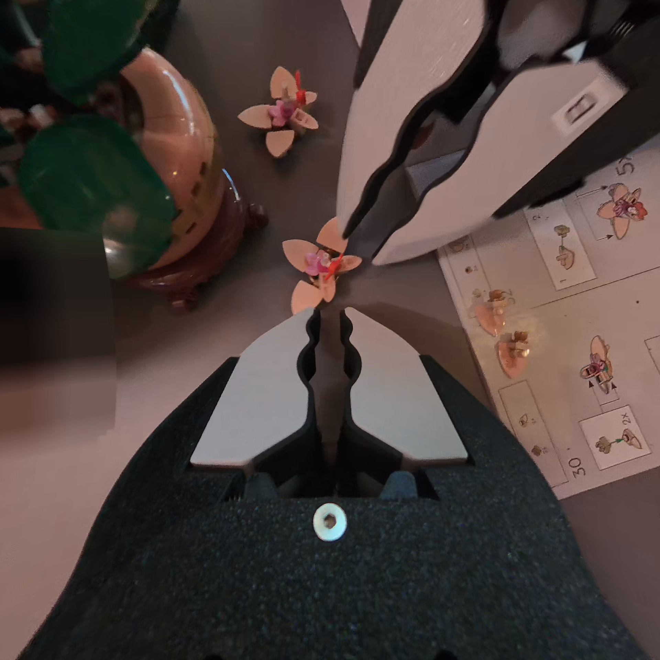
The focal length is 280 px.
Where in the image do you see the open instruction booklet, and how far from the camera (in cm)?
(571, 410), 14.8 cm

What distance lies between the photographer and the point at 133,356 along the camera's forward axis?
0.154 meters

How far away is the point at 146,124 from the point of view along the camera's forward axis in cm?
8.9

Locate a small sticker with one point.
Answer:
[578,114]

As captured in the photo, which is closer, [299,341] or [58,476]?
[299,341]

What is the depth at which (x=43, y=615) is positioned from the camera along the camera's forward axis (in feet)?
0.457

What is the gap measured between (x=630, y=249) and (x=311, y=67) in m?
0.217

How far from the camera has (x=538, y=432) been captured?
147 mm

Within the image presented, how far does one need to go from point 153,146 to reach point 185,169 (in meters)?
0.011

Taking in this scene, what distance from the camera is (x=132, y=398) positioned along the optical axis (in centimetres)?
15.2

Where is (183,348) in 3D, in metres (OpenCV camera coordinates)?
(-0.082, 0.010, 0.154)

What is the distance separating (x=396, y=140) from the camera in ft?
0.335

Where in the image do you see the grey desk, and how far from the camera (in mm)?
(440,320), 154 mm

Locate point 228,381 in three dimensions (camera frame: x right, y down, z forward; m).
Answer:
(-0.031, 0.016, 0.086)

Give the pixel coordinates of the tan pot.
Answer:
(178, 143)

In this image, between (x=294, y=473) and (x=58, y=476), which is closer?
(x=294, y=473)

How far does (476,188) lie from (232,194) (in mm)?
110

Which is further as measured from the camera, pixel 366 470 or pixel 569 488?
pixel 569 488

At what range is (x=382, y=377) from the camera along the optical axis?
8.6 centimetres

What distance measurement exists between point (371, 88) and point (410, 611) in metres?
0.139

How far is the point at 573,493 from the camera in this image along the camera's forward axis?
14.3cm
